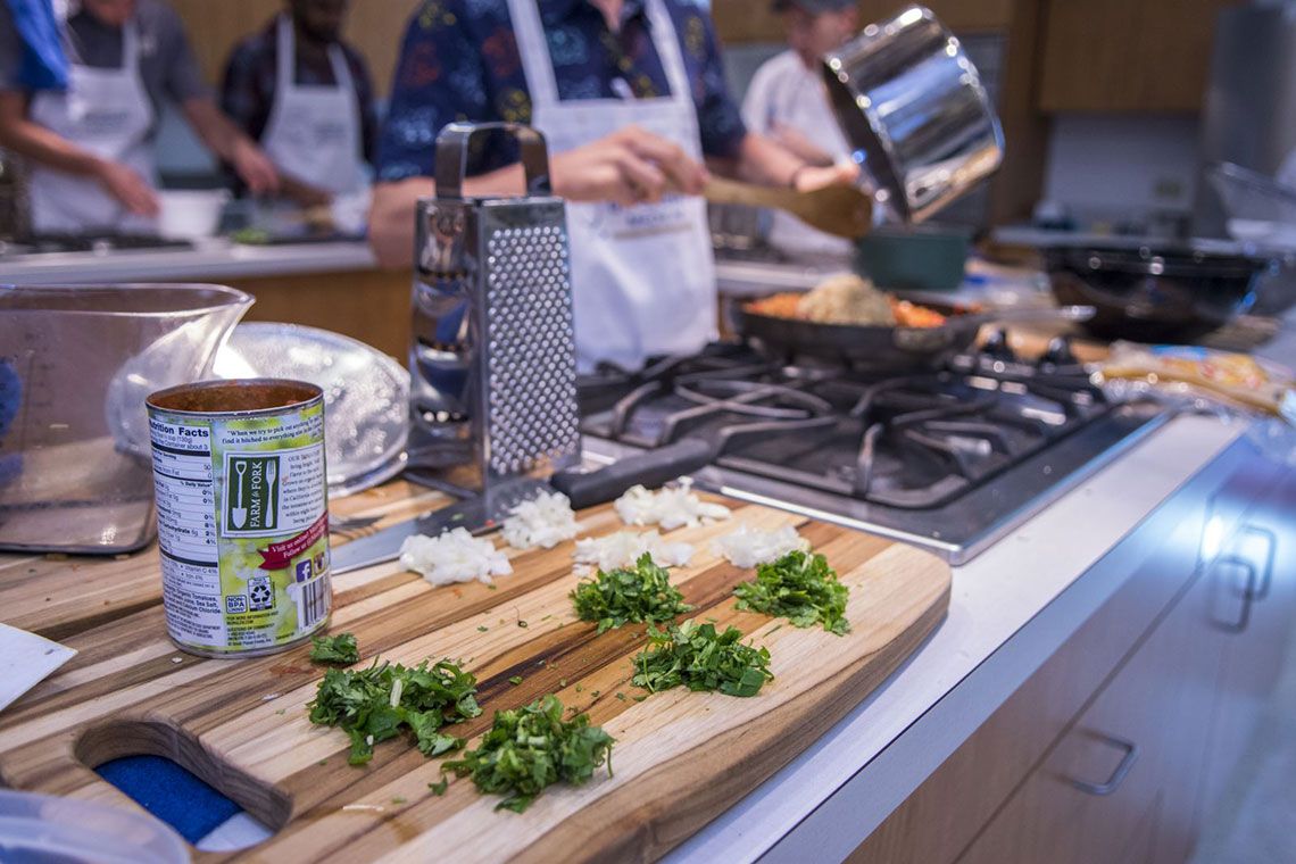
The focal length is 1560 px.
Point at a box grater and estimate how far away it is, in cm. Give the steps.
Location: (490, 325)
Edges: (488, 491), (492, 123)
Apparent size = sqrt((492 - 488)^2 + (491 - 123)^2) = 368 px
Physical size: about 23.9 cm
Distance = focal length * physical size / apparent size = 1560 * 23.9 / 368 = 101.3 cm
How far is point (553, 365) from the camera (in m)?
1.034
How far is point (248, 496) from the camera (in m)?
0.804
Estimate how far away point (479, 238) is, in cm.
97.9
